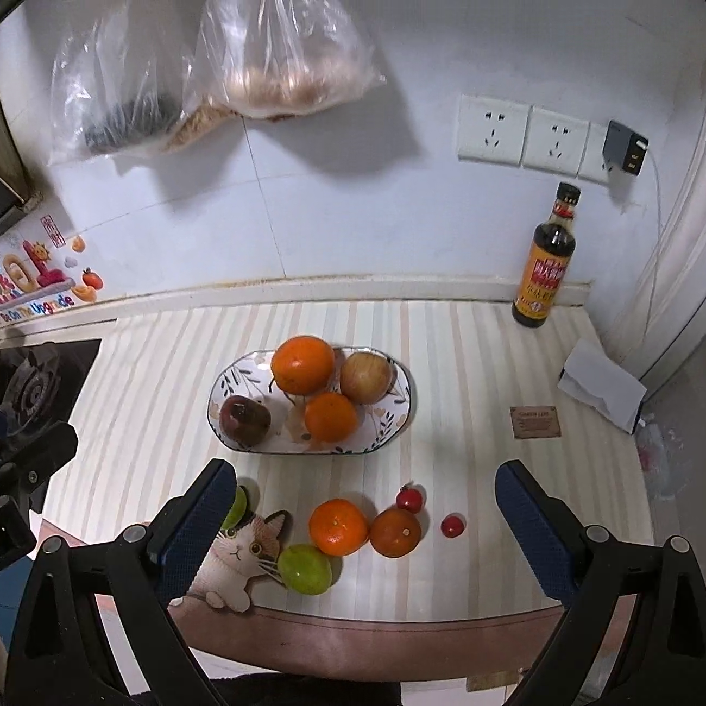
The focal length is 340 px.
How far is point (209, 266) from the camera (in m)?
0.527
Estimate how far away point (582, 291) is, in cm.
51.7
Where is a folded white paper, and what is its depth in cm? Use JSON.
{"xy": [603, 391], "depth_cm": 41.3}
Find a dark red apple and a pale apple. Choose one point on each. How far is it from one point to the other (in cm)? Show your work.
Dark red apple: at (244, 420), depth ≈ 37.8 cm
Pale apple: at (366, 377), depth ≈ 40.5 cm
Difference in the image plane ≈ 15.3 cm
Depth difference = 40.5 - 37.8 = 2.7 cm
Total distance = √(difference in the image plane² + depth difference²) = √(15.3² + 2.7²) = 15.5 cm
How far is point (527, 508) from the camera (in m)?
0.082
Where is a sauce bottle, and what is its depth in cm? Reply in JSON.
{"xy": [546, 266], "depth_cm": 41.3}
